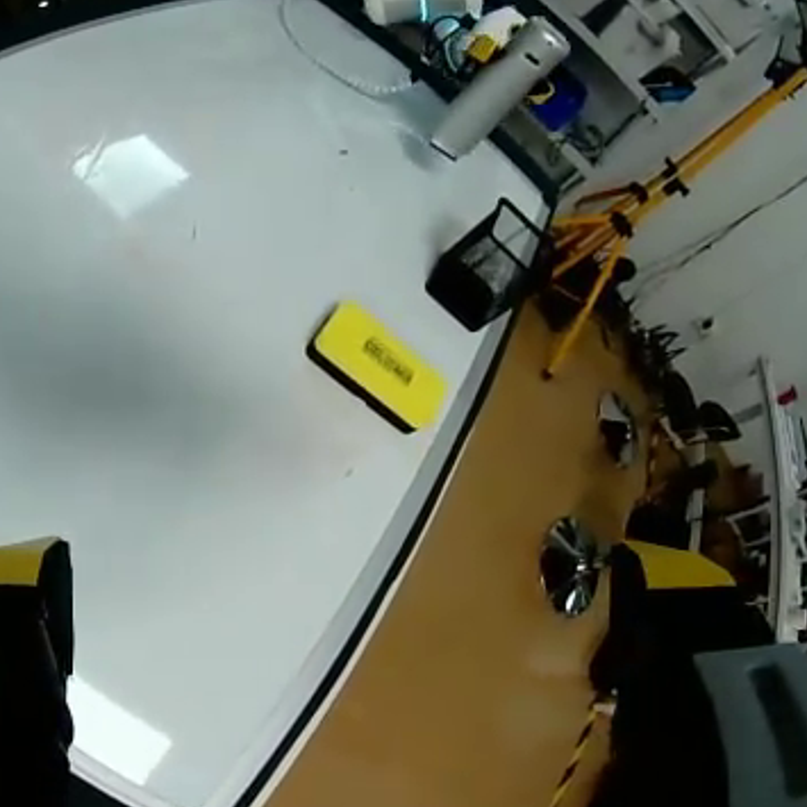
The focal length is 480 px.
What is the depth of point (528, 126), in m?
1.966
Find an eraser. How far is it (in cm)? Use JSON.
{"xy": [378, 364], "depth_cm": 35.9}
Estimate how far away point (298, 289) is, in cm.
38.5
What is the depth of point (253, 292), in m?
0.363
